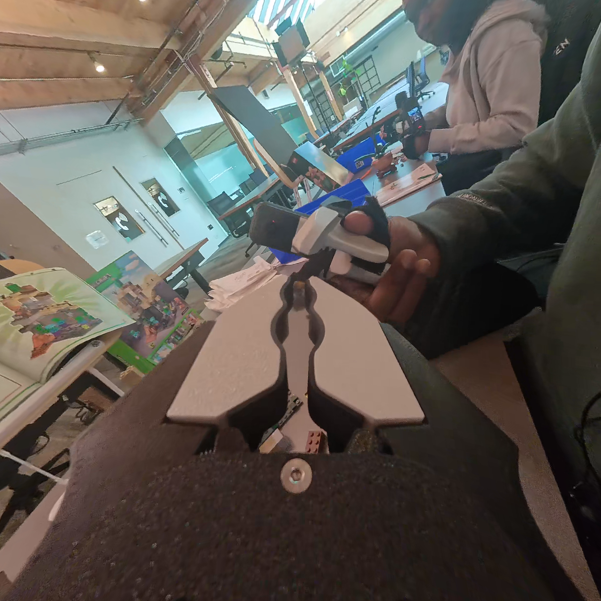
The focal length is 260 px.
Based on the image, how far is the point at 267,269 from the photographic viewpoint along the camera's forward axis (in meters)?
0.753

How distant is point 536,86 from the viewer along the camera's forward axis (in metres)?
0.679

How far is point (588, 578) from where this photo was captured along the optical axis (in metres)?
0.139

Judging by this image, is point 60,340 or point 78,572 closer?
point 78,572

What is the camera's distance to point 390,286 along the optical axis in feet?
0.667

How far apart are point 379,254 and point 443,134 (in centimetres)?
96.5

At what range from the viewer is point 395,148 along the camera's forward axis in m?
1.289

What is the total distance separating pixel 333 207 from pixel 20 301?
531 millimetres

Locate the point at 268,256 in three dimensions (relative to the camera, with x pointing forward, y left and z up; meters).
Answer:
(0.993, 0.124, 0.172)

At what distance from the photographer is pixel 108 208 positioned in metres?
4.604

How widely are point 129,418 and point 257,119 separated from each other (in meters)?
1.319

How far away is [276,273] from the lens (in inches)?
29.44

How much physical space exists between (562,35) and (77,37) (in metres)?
4.513

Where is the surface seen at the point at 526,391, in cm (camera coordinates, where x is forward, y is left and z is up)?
(21.7, -19.0, -7.5)

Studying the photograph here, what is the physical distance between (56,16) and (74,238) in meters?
2.663

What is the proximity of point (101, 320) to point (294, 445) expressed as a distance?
0.409m

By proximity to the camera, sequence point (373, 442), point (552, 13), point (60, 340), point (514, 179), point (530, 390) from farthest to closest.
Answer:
point (552, 13), point (60, 340), point (514, 179), point (530, 390), point (373, 442)

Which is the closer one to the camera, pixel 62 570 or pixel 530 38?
pixel 62 570

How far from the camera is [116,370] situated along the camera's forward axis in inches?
121.26

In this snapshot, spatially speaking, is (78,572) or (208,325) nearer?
(78,572)

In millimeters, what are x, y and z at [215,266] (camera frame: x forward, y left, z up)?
(4949, 1638, 665)

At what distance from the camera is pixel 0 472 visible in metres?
1.447

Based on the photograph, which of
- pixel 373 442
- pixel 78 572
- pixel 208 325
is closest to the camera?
pixel 78 572
